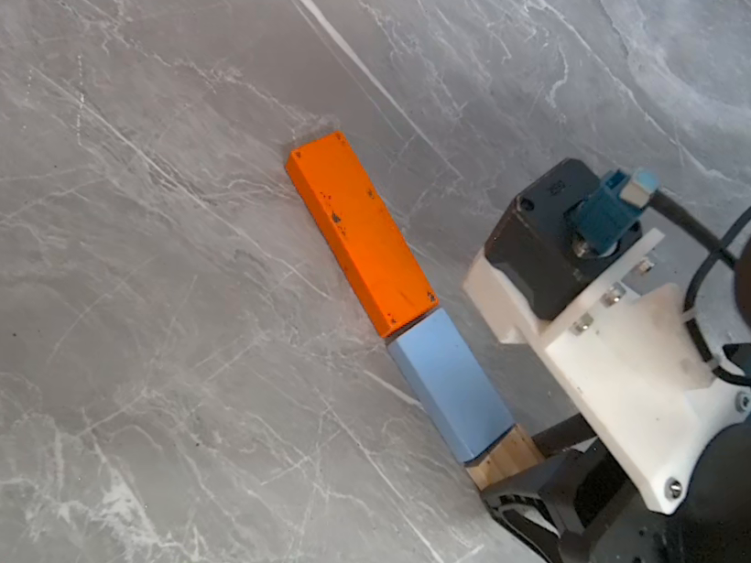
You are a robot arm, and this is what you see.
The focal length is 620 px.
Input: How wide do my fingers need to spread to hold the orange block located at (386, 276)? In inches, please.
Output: Approximately 1.2 in.
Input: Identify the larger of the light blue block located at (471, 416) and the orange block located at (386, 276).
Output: The orange block.
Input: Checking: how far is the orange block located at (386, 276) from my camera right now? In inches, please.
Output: Approximately 10.9 in.
